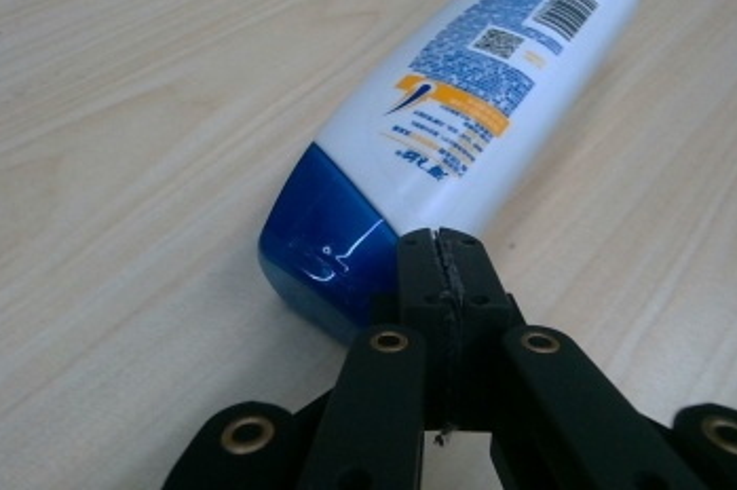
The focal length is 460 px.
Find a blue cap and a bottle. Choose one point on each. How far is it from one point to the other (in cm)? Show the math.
Blue cap: pixel (328, 241), depth ≈ 11.6 cm
Bottle: pixel (412, 165), depth ≈ 12.2 cm
Gap in the image plane ≈ 2.9 cm
Depth gap = 12.2 - 11.6 = 0.6 cm
Straight-line distance = √(gap in the image plane² + depth gap²) = √(2.9² + 0.6²) = 3.0 cm
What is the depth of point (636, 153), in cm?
17.5
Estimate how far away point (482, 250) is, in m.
0.095
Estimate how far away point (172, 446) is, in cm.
11.6
